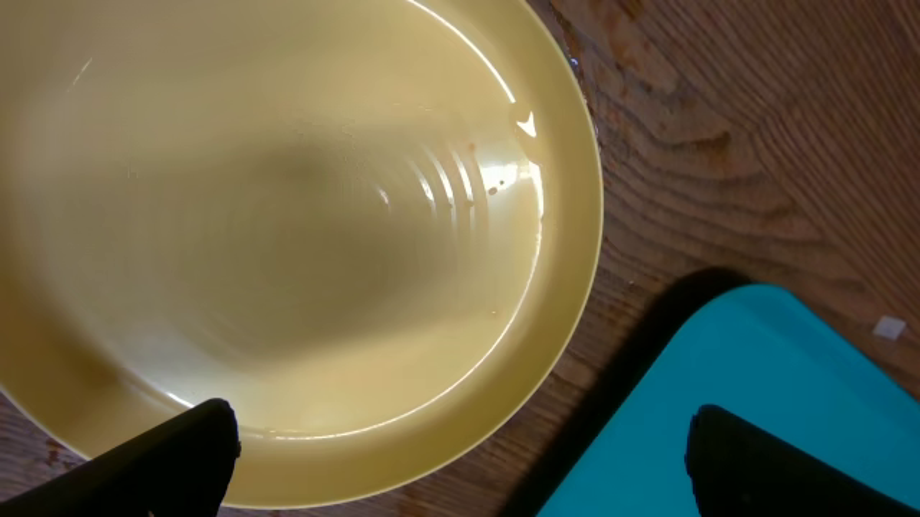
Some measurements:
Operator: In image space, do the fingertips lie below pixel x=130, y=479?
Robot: No
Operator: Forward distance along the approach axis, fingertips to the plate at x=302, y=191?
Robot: 8.4 centimeters
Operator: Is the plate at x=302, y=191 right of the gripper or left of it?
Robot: Left
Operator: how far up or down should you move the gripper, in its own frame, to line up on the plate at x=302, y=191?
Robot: Up 2.3 centimeters
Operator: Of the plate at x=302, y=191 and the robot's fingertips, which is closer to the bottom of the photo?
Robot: The robot's fingertips
